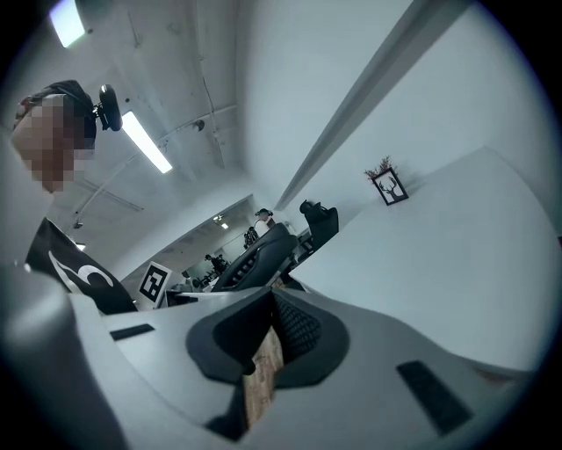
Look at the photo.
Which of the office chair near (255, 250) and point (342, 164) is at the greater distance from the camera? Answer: point (342, 164)
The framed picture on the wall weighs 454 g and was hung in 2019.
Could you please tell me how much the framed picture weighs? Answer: The framed picture weighs 454 g.
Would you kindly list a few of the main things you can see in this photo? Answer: Black chairs, ceiling lights, a framed picture, a black-and-white square marker, people, white walls
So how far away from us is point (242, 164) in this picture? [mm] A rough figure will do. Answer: 2831mm
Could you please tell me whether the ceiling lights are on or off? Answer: Switched on
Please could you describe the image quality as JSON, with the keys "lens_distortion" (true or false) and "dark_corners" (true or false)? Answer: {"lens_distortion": true, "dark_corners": true}
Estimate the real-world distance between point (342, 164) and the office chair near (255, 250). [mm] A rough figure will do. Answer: 1167mm
